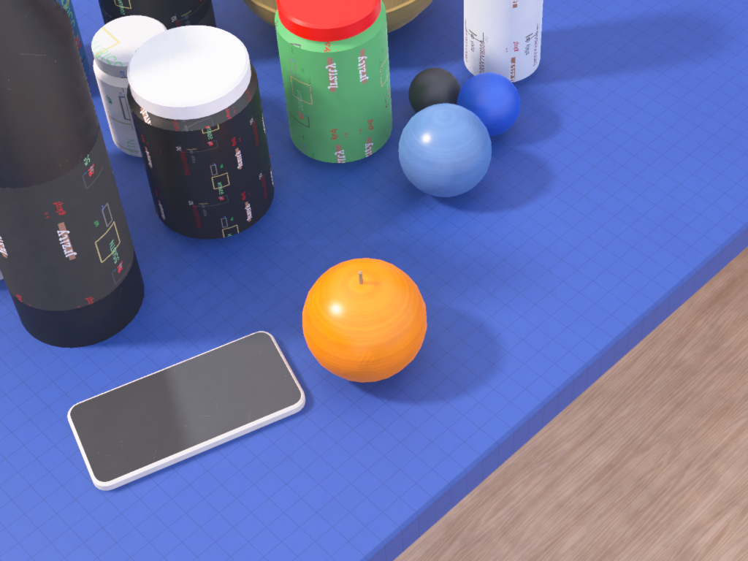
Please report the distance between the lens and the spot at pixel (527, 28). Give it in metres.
Approx. 1.032 m.
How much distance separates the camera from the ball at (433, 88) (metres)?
Approx. 1.023 m.
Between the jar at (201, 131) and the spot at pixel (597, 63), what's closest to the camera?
The jar at (201, 131).
